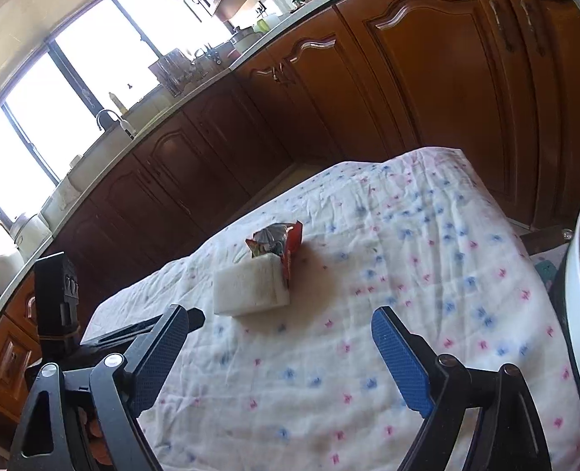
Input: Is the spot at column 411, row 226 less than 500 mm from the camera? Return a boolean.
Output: True
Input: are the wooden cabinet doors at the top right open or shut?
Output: shut
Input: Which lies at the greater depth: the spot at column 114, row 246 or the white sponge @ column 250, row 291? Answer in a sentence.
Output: Of the spot at column 114, row 246 and the white sponge @ column 250, row 291, the more distant from the viewpoint is the spot at column 114, row 246.
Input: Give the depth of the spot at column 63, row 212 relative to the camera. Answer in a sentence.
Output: Judging by eye, the spot at column 63, row 212 is 1342 mm from the camera.
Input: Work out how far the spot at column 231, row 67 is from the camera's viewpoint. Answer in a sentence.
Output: The distance between the lens and the spot at column 231, row 67 is 1181 mm.
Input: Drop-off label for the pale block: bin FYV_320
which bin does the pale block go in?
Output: It goes in bin FYV_320.
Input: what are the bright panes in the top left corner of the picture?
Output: windows
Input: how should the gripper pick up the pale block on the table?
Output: Close gently on two opposite sides and lift straight up, without dragging the cloth.
